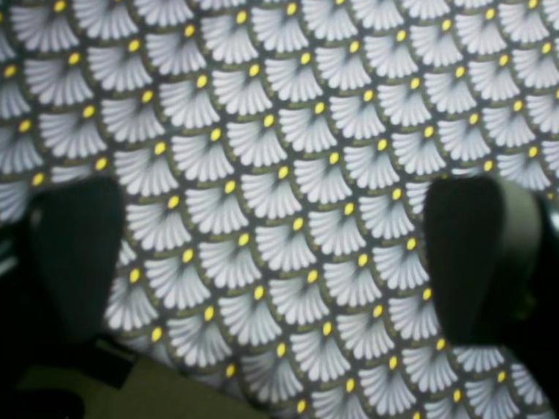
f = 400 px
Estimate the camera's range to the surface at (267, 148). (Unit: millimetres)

~209 millimetres.

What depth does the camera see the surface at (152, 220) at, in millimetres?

~195 millimetres.

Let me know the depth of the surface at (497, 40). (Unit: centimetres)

~23.4 centimetres.

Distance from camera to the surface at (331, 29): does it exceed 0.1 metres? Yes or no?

Yes.

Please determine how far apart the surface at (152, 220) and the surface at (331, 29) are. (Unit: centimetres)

~14.0 centimetres.

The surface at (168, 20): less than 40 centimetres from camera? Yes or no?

Yes.

